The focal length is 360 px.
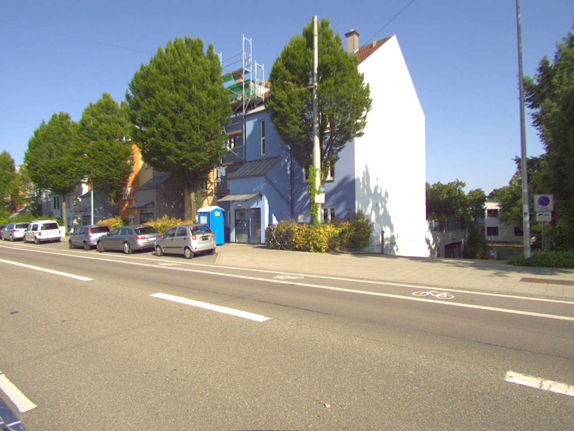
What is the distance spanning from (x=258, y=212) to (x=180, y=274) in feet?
42.5

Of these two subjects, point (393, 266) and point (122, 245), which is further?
point (122, 245)

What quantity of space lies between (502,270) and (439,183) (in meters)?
40.6

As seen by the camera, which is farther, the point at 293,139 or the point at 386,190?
the point at 386,190

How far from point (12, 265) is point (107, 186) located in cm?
1977

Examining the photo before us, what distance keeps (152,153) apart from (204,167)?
136 inches

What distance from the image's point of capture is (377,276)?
1042cm

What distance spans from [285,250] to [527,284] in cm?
1013

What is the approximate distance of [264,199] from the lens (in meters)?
20.1

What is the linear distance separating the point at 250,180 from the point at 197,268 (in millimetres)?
9054

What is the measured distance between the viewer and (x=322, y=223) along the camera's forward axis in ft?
56.1

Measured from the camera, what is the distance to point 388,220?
75.0 ft

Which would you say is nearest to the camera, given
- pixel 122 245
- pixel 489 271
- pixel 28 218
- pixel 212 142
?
pixel 489 271

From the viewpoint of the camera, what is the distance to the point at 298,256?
610 inches

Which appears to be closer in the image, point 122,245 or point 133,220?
point 122,245

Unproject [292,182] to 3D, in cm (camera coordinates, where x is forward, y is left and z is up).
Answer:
(2205, -31, 197)

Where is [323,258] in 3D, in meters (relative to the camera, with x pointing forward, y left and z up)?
(14.79, -1.49, -1.71)

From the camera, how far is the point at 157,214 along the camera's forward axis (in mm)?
27112

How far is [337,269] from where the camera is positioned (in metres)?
12.1

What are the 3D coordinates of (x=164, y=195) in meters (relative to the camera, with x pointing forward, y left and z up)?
(27.52, 9.61, 1.51)

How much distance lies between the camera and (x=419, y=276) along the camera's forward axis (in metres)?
10.2

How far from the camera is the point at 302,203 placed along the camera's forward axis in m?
21.6

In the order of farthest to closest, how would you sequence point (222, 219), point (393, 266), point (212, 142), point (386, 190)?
point (212, 142) > point (386, 190) > point (222, 219) > point (393, 266)
